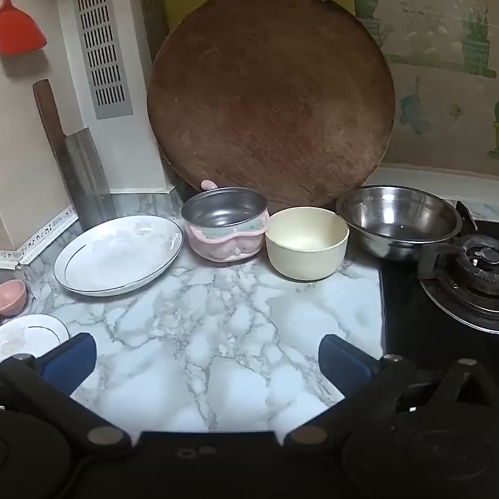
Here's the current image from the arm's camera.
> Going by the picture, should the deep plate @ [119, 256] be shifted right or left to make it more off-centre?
left
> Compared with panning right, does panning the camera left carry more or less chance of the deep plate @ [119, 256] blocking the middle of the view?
more
